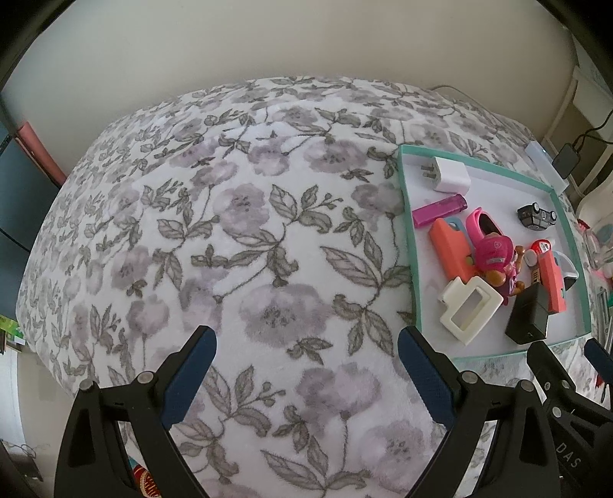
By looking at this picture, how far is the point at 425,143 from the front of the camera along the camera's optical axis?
268mm

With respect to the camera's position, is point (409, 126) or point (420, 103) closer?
point (409, 126)

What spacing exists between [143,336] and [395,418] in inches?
9.87

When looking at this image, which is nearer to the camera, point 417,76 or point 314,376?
point 314,376

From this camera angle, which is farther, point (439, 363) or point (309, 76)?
point (309, 76)

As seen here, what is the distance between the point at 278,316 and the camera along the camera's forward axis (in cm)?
19.6

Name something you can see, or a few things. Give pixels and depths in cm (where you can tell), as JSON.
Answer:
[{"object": "white hair clip", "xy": [469, 310], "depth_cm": 15.1}, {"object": "white plug", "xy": [451, 174], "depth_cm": 20.9}, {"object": "black charger", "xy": [530, 316]}, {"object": "floral bedspread", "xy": [230, 236], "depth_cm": 23.2}, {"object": "black toy car", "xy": [536, 217]}, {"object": "teal-rimmed tray", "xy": [412, 236], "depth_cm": 19.2}]

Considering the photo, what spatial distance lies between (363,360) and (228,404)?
0.391ft

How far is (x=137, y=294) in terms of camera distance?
0.705 ft

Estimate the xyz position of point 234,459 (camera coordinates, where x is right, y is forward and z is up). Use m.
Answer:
(-0.061, 0.143, -0.168)

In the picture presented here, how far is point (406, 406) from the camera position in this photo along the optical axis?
0.154m

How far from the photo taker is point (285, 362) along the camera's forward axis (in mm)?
179

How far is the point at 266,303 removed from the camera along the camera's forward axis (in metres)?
0.201

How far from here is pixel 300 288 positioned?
204 millimetres

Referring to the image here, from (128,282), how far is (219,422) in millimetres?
188

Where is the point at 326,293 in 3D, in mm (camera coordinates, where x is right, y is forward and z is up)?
(18, 200, -26)

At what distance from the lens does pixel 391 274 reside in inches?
7.94

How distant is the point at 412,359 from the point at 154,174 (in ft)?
1.219
